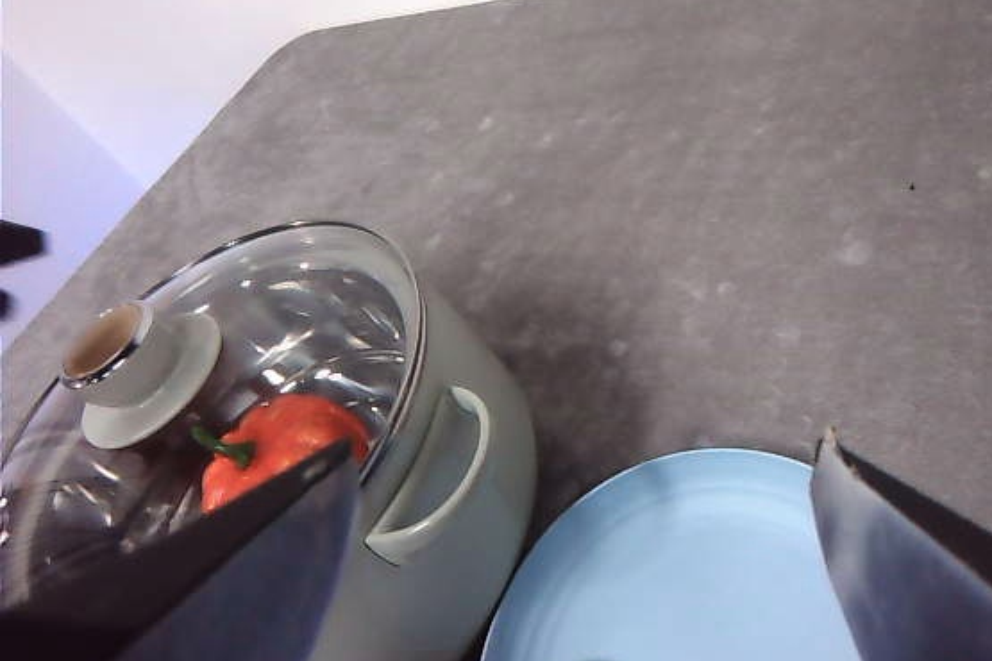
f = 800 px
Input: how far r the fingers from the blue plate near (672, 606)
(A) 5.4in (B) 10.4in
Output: B
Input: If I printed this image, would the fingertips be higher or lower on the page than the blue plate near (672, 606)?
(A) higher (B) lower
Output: A
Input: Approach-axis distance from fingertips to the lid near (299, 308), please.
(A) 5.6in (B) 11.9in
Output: B
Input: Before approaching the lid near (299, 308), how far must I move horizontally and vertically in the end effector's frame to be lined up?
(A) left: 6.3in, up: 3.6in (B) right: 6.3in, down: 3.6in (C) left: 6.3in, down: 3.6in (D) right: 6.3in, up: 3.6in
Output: C
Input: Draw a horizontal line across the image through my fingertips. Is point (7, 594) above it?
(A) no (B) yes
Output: A
